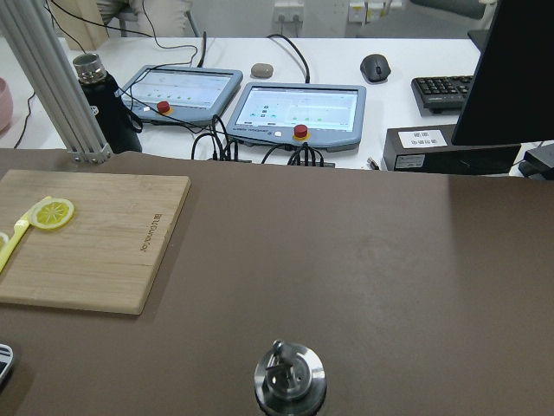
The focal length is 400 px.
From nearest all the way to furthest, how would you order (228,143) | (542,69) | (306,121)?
1. (542,69)
2. (228,143)
3. (306,121)

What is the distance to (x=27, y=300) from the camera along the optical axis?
519mm

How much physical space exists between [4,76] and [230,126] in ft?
2.622

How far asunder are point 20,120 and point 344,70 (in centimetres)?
84.7

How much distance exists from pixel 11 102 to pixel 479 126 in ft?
3.405

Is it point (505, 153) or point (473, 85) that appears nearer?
point (473, 85)

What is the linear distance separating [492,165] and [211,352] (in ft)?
2.004

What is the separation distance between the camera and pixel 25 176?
680 mm

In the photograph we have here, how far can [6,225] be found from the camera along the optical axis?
1.985ft

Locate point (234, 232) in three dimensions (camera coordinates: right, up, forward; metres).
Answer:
(-0.064, -0.038, 0.587)

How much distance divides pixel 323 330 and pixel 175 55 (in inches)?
39.79

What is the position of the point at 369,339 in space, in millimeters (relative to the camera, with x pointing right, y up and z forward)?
(106, -154, 467)

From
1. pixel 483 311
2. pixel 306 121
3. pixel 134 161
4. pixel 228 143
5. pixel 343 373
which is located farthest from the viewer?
pixel 306 121

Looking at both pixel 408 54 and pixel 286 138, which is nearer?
pixel 286 138

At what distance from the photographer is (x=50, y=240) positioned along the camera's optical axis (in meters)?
0.581

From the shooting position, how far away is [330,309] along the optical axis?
495 mm

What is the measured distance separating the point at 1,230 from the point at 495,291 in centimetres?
69.8

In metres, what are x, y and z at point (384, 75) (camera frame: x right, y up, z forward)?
(0.270, 0.331, 1.012)

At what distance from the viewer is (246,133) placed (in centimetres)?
86.7

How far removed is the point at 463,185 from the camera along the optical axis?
61.9cm

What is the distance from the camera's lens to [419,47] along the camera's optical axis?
1.126m

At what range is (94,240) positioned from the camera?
57.5 centimetres

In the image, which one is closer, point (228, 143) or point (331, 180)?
point (331, 180)
